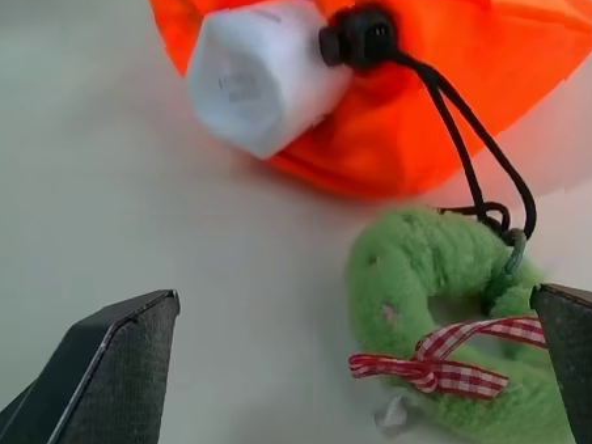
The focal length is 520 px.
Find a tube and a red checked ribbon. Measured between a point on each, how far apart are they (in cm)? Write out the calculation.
Tube: at (253, 75), depth ≈ 14.5 cm
Red checked ribbon: at (444, 364), depth ≈ 12.3 cm
Gap across the image ≈ 9.1 cm
Depth gap = 14.5 - 12.3 = 2.2 cm
Total distance = √(gap across the image² + depth gap²) = √(9.1² + 2.2²) = 9.4 cm
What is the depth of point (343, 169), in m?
0.168
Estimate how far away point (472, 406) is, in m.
0.123
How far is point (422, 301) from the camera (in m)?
0.136
